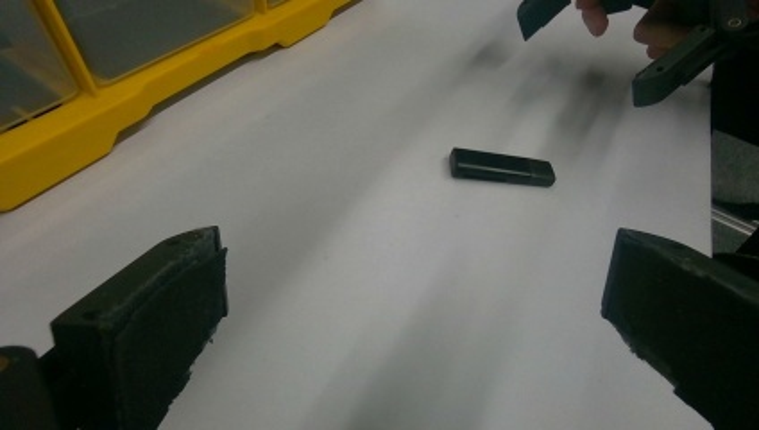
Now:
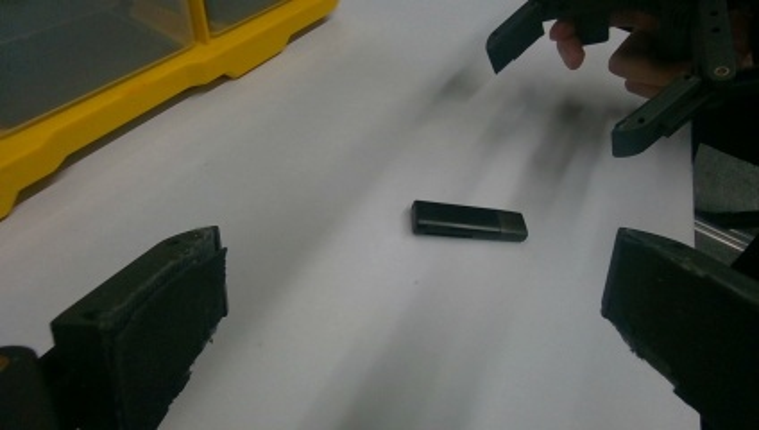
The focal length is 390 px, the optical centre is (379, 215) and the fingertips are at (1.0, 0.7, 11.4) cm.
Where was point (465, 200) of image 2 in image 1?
[498, 149]
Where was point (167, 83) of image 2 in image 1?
[232, 47]
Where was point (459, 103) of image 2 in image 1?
[488, 71]
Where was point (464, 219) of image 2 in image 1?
[498, 164]
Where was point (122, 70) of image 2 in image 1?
[197, 33]
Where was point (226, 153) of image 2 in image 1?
[283, 108]
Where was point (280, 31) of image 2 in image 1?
[325, 5]
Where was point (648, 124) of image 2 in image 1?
[667, 72]
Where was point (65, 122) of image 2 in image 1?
[156, 74]
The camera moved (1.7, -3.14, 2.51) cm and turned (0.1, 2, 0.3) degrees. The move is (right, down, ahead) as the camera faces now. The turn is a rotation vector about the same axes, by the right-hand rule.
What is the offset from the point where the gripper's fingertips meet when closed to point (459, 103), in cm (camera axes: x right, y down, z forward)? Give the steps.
Match in image 1: (488, 71)
Lens distortion: small
Without the rotation = (488, 71) rotated by (-0.1, -2, -0.3) degrees = (473, 73)
Parallax in y = 73 − 103 = -30 px
Pixels from centre = 73 − 215 = -142 px
Depth = (focal length × move down − pixels from centre × move ahead) ÷ parallax = (390 × (-3.14) − (-142) × 2.51) ÷ (-30) = (-1224.6 − (-356.42)) ÷ (-30) = -868.18 ÷ (-30) = 28.9 cm
Right of the camera = (x − centre x) × depth ÷ focal length = (459 − 379) × 28.9 ÷ 390 = 5.9 cm
Down from the camera = (y − centre y) × depth ÷ focal length = (103 − 215) × 28.9 ÷ 390 = -8.3 cm
Offset = (right, down, depth) − fingertips = (5.9, -8.3, 28.9) − (1.0, 0.7, 11.4) = (4.9, -9.0, 17.5) cm
Between the fingers? no
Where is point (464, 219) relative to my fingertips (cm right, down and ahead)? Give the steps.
Match in image 1: (498, 164)
Lens distortion: small
Without the rotation = (498, 164) rotated by (-0.1, -2, -0.3) degrees = (483, 165)
Parallax in y = 165 − 219 = -54 px
Pixels from centre = 165 − 215 = -50 px
Depth = (focal length × move down − pixels from centre × move ahead) ÷ parallax = (390 × (-3.14) − (-50) × 2.51) ÷ (-54) = (-1224.6 − (-125.5)) ÷ (-54) = -1099.1 ÷ (-54) = 20.4 cm
Right of the camera = (x − centre x) × depth ÷ focal length = (464 − 379) × 20.4 ÷ 390 = 4.4 cm
Down from the camera = (y − centre y) × depth ÷ focal length = (219 − 215) × 20.4 ÷ 390 = 0.2 cm
Offset = (right, down, depth) − fingertips = (4.4, 0.2, 20.4) − (1.0, 0.7, 11.4) = (3.4, -0.5, 9.0) cm
Between the fingers? no
